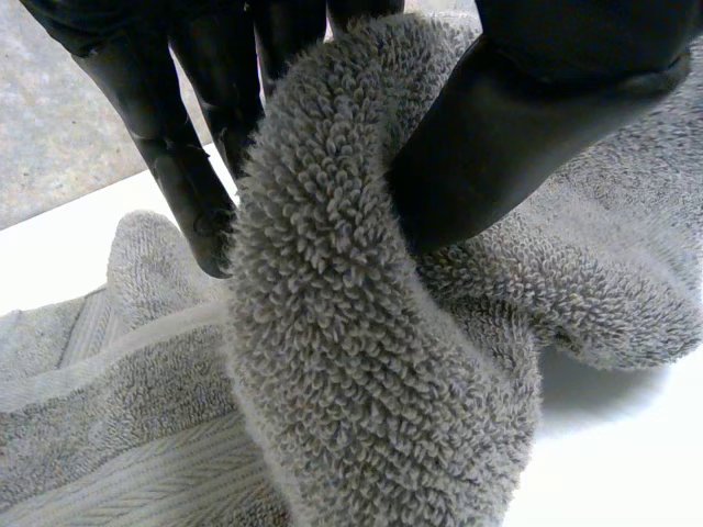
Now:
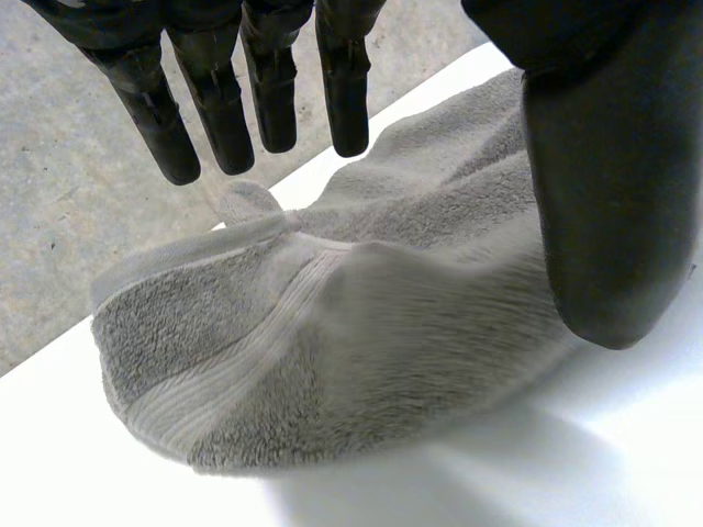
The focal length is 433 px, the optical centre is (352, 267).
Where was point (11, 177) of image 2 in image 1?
out of view
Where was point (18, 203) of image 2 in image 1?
out of view
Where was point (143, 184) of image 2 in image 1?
[72, 106]
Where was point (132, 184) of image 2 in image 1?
[58, 103]
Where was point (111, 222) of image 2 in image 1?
[26, 140]
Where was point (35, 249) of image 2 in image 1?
out of view
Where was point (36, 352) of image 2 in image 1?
out of view
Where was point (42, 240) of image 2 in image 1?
out of view
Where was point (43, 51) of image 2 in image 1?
out of view
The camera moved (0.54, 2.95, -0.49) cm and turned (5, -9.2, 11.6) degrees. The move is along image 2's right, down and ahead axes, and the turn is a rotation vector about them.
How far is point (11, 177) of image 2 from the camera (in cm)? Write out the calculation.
Match in image 1: out of view, so can't triangulate
Estimated depth ≈ 52.4 cm
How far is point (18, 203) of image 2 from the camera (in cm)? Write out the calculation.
Match in image 1: out of view, so can't triangulate
Estimated depth ≈ 53.0 cm
